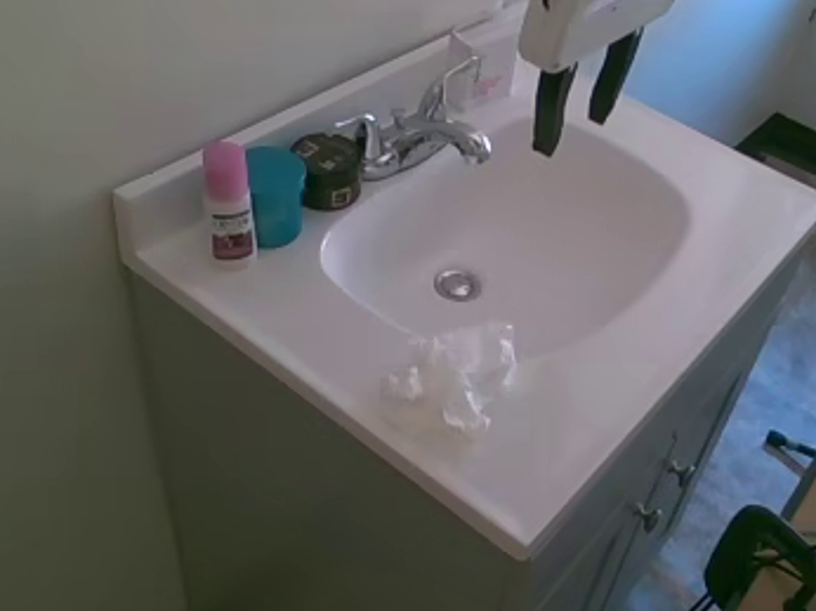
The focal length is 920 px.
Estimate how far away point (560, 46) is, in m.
0.678
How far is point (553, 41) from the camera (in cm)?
67.5
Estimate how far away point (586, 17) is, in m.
0.689
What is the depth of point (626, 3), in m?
0.734
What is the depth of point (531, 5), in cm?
67.5
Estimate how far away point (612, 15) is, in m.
0.724
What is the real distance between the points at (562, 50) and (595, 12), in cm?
4.4
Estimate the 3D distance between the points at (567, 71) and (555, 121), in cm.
4.9
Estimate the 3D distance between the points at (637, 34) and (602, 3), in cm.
10.7
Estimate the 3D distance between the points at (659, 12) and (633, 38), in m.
0.031
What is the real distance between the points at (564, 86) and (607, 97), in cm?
10.8
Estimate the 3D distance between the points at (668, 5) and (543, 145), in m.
0.167
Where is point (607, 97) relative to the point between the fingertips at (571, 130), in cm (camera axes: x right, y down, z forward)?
3.3, -3.1, 1.0
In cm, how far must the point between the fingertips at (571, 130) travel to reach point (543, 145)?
4.8
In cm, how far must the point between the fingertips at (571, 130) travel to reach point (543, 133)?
5.3
